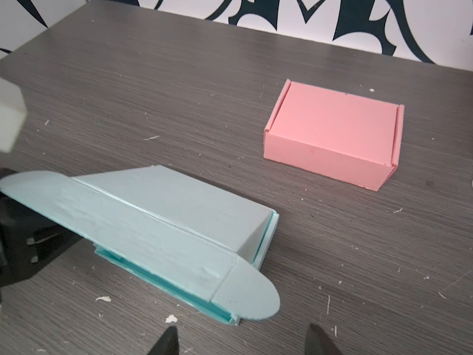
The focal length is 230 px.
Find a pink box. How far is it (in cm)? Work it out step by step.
Pixel: (333, 134)
Endpoints: (268, 121), (399, 150)
Size in pixels = √((399 − 268)² + (150 − 121)²) = 134 px
Real size ≈ 15.1 cm
Distance = focal length × real size / size in pixels = 230 × 15.1 / 134 = 25.9 cm
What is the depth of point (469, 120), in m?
0.330
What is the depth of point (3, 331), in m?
0.230
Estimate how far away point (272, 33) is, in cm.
48.9
